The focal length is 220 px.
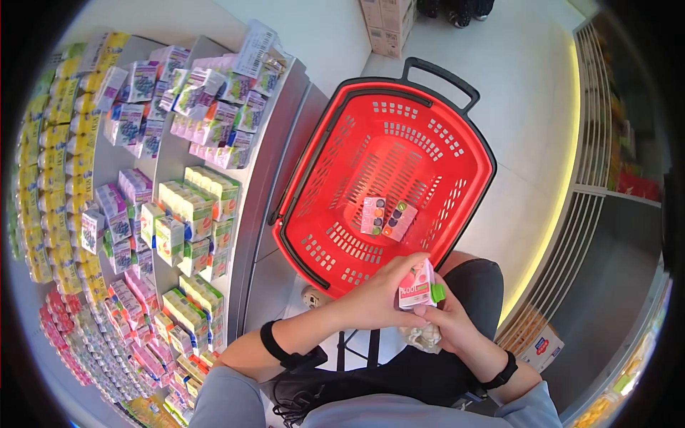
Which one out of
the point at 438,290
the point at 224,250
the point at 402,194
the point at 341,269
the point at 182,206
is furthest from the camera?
the point at 402,194

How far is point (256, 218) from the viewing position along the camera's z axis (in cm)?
45.8

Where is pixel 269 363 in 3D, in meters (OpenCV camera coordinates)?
(-0.111, 0.209, 0.267)

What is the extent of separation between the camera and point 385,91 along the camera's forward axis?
39.9cm

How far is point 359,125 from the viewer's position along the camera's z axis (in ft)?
1.788

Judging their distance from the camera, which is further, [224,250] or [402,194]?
[402,194]

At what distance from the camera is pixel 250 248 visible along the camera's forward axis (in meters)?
0.483

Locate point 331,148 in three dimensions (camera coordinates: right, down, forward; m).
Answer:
(-0.030, -0.178, 0.504)

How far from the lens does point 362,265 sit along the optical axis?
2.156 feet

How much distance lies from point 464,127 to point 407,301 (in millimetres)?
351

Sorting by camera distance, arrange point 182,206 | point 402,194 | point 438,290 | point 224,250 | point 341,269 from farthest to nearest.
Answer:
point 402,194
point 341,269
point 224,250
point 182,206
point 438,290

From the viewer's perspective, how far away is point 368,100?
0.456 meters

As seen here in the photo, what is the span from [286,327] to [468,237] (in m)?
0.797

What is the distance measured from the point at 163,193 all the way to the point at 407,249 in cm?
68.3

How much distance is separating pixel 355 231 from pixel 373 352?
1.407 ft

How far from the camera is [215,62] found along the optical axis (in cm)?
23.7

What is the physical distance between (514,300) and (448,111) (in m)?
0.937

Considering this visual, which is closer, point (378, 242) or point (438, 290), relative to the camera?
point (438, 290)

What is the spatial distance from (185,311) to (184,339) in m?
0.071

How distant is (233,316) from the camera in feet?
1.638

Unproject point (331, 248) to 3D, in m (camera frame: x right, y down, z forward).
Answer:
(-0.037, 0.075, 0.652)

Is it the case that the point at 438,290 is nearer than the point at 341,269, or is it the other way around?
the point at 438,290

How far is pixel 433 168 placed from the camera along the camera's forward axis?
0.717 meters
